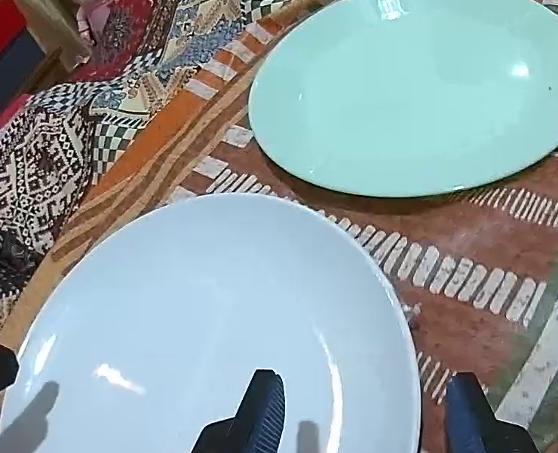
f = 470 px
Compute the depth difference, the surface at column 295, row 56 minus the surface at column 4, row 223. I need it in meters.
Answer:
-0.281 meters
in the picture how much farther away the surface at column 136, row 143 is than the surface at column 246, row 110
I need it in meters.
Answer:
0.120 meters
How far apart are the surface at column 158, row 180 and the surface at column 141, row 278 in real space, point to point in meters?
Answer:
0.080 meters
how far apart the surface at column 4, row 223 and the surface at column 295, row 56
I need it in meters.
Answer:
0.482 meters
